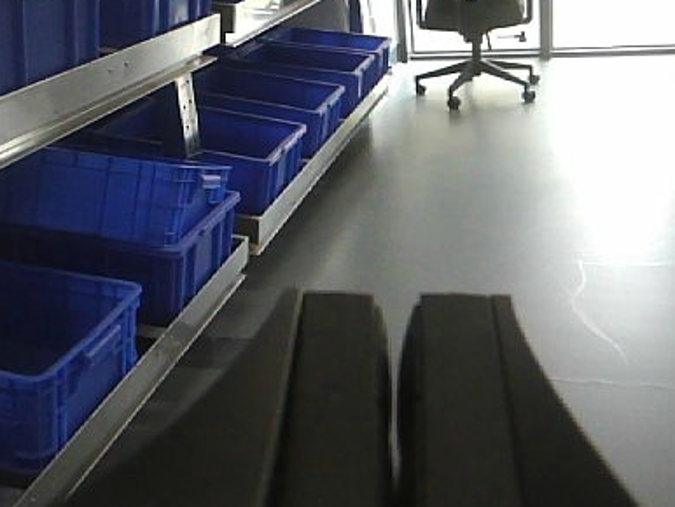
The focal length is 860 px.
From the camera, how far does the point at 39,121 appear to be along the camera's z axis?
4.153 feet

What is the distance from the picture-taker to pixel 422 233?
2563 mm

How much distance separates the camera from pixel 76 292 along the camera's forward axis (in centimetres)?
152.3

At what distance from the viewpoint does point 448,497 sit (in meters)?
0.081

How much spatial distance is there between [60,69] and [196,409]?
4.361ft

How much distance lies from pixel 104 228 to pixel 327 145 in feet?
3.766

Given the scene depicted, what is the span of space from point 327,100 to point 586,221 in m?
0.863

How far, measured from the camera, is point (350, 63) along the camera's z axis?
317.7cm

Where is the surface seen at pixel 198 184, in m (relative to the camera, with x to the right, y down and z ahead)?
(-0.273, -0.137, 1.703)

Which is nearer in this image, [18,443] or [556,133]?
[18,443]

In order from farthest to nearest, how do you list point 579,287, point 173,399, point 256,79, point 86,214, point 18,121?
point 256,79 → point 579,287 → point 173,399 → point 86,214 → point 18,121

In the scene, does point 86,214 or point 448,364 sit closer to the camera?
point 448,364

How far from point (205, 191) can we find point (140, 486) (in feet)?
5.632

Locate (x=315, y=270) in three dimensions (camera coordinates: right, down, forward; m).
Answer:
(-0.059, 0.044, 2.378)

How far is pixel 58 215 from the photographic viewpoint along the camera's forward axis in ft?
5.482

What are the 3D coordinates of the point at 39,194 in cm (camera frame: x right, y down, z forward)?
(-56.8, -11.4, 167.2)

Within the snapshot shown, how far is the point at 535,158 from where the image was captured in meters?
3.145

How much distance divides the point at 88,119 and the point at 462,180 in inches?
70.50

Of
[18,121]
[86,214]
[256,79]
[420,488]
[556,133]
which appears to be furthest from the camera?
[556,133]

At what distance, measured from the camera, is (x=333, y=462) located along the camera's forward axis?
0.289ft

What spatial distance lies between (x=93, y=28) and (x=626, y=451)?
3.876 feet

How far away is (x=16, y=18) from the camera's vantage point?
1.183 metres

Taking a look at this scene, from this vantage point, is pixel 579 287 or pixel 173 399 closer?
pixel 173 399
